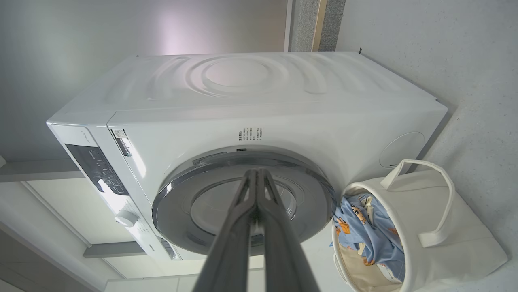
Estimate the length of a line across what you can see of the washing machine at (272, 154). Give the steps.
Physical span ≈ 82.6 cm
Edge pixels: (73, 160), (419, 151)
Span in pixels = √((419 − 73)² + (160 − 151)²) = 346 px
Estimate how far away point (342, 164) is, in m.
0.493
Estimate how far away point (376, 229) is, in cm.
43.9
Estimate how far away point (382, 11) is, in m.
0.632
